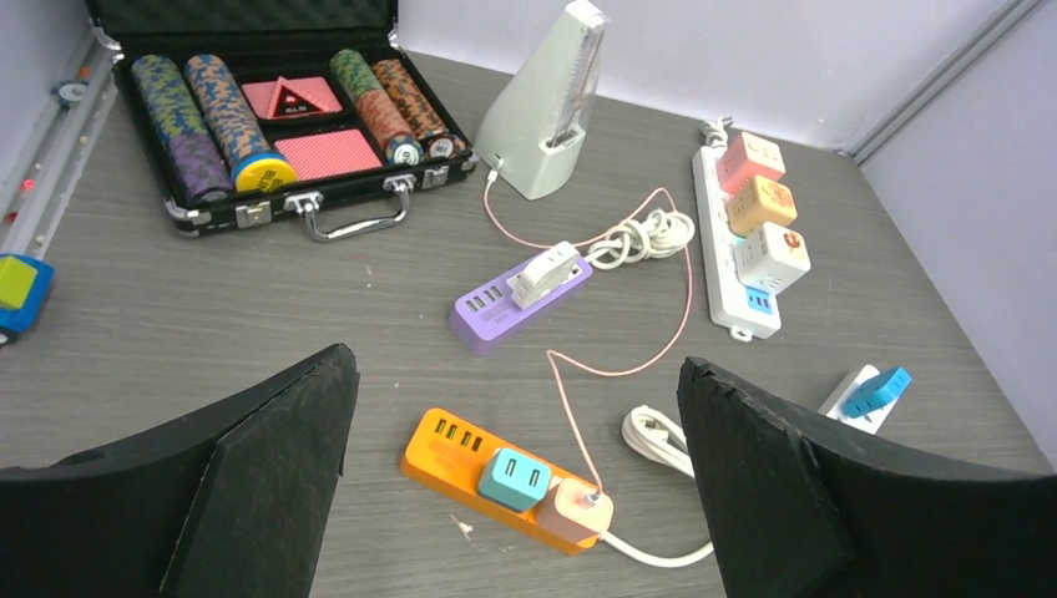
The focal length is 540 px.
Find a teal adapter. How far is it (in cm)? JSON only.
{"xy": [515, 479], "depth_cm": 36.4}
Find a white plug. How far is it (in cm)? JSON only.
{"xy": [545, 274], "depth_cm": 46.2}
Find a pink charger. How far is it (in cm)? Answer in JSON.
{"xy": [573, 513], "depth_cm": 36.7}
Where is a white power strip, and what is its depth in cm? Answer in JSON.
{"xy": [723, 268], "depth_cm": 63.7}
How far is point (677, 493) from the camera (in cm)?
48.6
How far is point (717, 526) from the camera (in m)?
0.12
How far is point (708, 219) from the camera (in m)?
0.69
